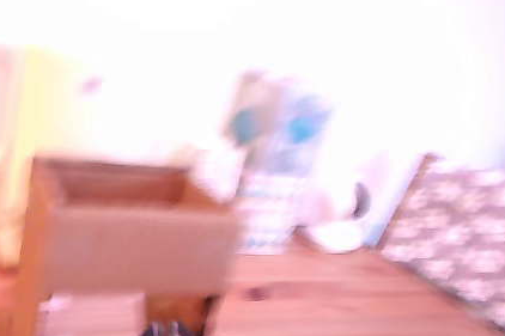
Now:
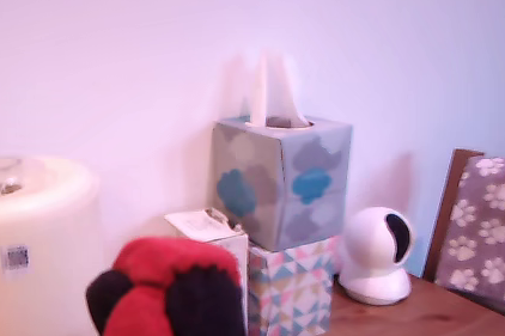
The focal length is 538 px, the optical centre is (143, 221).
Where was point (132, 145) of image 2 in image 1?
[180, 67]
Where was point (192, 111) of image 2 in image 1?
[231, 56]
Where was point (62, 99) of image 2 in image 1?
[140, 15]
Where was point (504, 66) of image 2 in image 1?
[490, 103]
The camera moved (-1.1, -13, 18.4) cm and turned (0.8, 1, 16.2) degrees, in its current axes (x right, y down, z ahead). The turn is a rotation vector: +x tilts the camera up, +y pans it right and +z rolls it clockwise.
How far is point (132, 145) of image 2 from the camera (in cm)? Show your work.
In image 1: (180, 67)
Lens distortion: small
Without the rotation = (180, 67) rotated by (-0.8, -1, -16.2) degrees = (127, 72)
Disparity in y = 72 - 145 = -73 px
Pixels from centre = 72 - 221 = -149 px
Depth = (focal length * move down - pixels from centre * move ahead) / disparity = (538 * (-13) - (-149) * 18.4) / (-73) = (-6994 - (-2741.6)) / (-73) = -4252.4 / (-73) = 58.3 cm
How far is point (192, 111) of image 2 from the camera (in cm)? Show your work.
In image 1: (231, 56)
Lens distortion: small
Without the rotation = (231, 56) rotated by (-0.8, -1, -16.2) degrees = (173, 48)
Disparity in y = 48 - 111 = -63 px
Pixels from centre = 48 - 221 = -173 px
Depth = (focal length * move down - pixels from centre * move ahead) / disparity = (538 * (-13) - (-173) * 18.4) / (-63) = (-6994 - (-3183.2)) / (-63) = -3810.8 / (-63) = 60.5 cm
